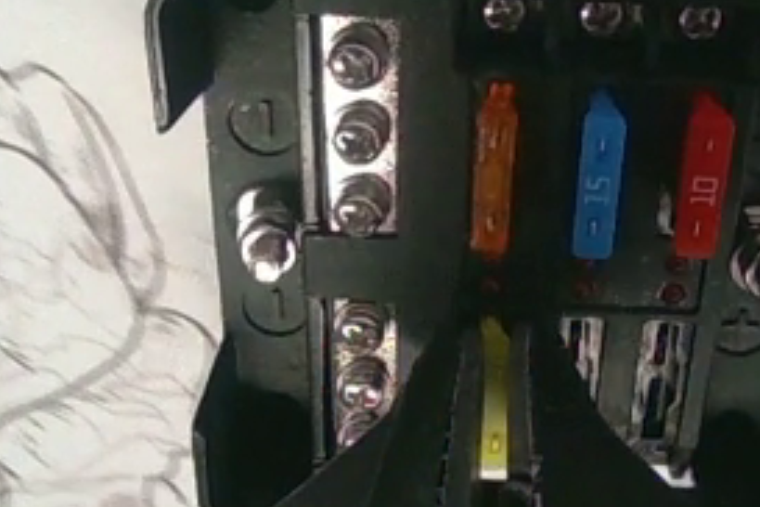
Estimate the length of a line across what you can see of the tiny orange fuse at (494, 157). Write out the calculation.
Actual span ~ 2.3 cm
Edges: (491, 257), (497, 85)
Span in the image = sqrt((497 - 491)**2 + (257 - 85)**2) = 172 px
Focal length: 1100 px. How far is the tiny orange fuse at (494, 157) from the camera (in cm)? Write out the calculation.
Distance from the camera = focal length * actual span / span in the image = 1100 * 2.3 / 172 = 14.7 cm
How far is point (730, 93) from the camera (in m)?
0.138
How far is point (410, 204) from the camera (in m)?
0.145
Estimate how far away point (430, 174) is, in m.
0.143
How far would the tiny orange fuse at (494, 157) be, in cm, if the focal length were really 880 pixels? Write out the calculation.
Distance from the camera = focal length * actual span / span in the image = 880 * 2.3 / 172 = 11.8 cm
